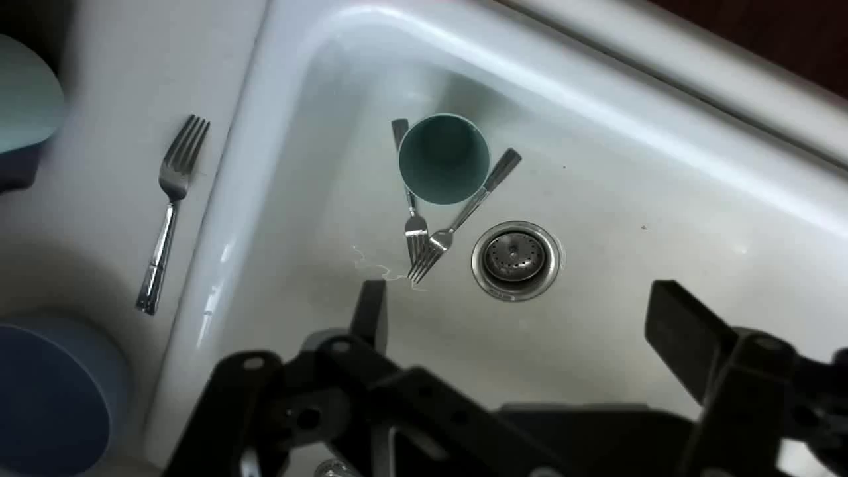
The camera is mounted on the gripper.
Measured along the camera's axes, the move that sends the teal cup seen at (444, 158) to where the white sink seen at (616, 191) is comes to 212 mm to the right, 35 mm down and 34 mm forward.
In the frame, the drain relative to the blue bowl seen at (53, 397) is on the right.
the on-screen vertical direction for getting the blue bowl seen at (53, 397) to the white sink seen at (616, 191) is up
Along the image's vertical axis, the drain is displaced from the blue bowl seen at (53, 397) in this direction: up.
